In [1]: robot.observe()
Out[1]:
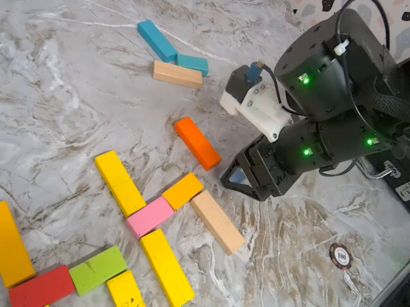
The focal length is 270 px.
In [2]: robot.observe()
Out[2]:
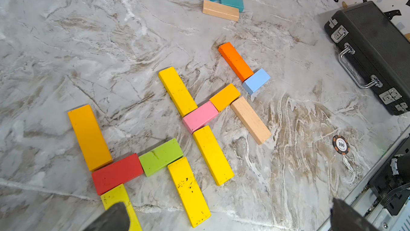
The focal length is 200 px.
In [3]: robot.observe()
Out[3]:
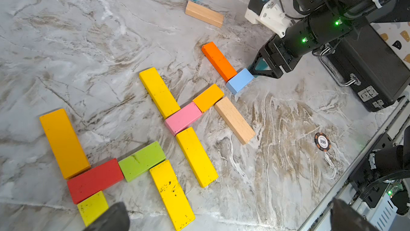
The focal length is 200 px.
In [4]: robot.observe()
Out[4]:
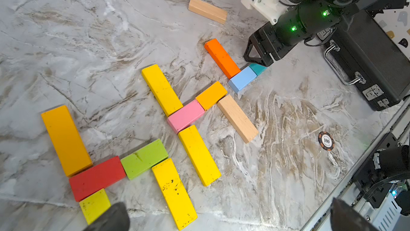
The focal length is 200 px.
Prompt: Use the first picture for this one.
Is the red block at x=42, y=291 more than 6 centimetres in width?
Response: No.

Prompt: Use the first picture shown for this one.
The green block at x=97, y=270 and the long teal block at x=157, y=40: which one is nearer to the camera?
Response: The green block.

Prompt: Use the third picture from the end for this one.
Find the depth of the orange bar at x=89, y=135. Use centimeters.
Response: 29.5 centimetres.

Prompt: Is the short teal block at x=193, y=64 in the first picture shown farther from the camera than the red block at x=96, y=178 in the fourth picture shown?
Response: Yes.

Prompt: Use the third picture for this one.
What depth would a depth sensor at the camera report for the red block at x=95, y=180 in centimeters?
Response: 27.0 centimetres.

